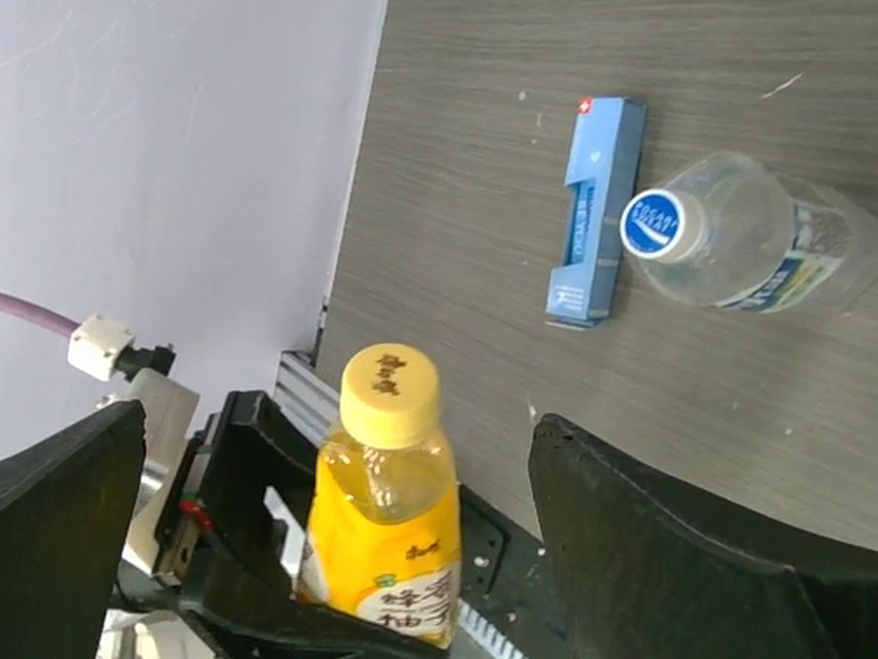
**Question:** Nudging the bottle at pixel <739, 237> sideways with fingers on its right side in the camera's view: away from the gripper or toward the gripper?
**Answer:** toward the gripper

**Question:** Relative to the blue label at pixel <650, 225>, is the camera's pointing error a rightward one?
**Answer:** no

